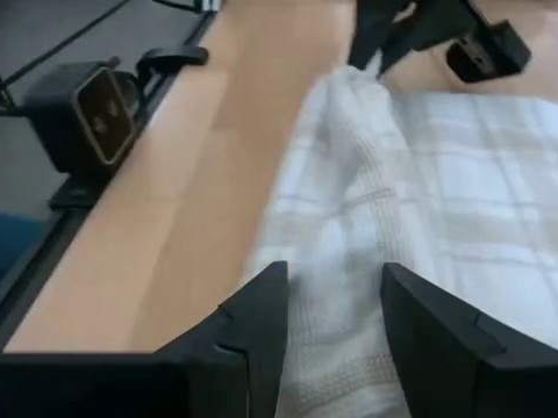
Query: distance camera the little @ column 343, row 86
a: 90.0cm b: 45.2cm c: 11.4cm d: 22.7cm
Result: d
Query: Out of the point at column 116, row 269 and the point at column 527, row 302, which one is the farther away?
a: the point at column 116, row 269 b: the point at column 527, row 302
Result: a
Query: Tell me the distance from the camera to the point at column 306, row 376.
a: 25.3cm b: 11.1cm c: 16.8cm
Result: b
